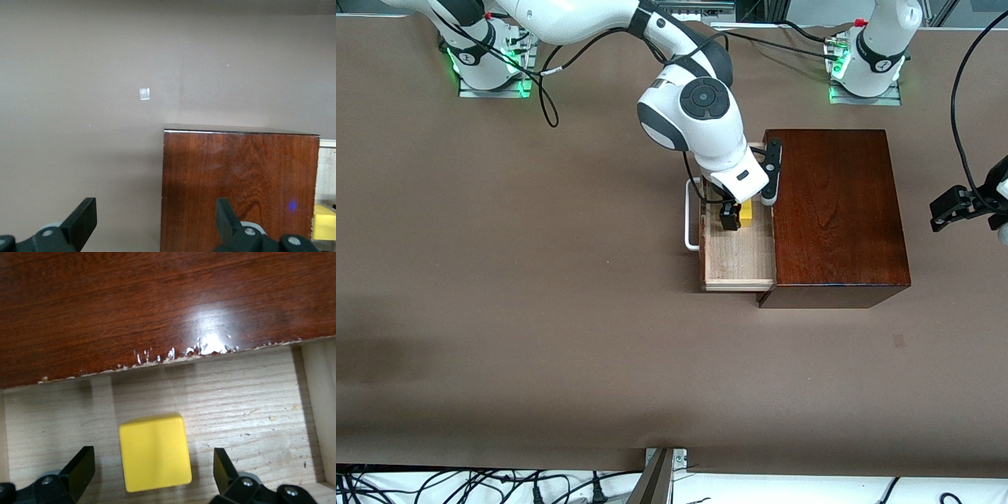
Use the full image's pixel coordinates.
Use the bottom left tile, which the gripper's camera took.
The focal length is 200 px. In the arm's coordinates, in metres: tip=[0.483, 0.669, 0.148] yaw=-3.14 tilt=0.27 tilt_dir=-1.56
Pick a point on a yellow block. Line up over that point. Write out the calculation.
Yellow block: at (155, 451)
Where the gripper would land: (155, 452)
Offset right in the image ≈ 0.001 m
Offset up in the image ≈ 0.004 m
Image right, in the arm's axes = (cos(yaw), sin(yaw)) = (cos(-3.14), sin(-3.14)) = (-1.000, -0.002)
Image up, in the arm's axes = (-sin(yaw), cos(yaw)) = (0.002, -1.000)
Move = offset right * image right + offset up * image up = 0.001 * (-1.000, -0.002) + 0.004 * (0.002, -1.000) = (-0.001, -0.004) m
New position = tip + move = (0.483, 0.669) + (-0.001, -0.004) = (0.482, 0.665) m
Length of the move = sqrt((-0.001)^2 + (-0.004)^2) = 0.004 m
Lined up before the move (within 0.02 m)? 0.004 < 0.02, so yes
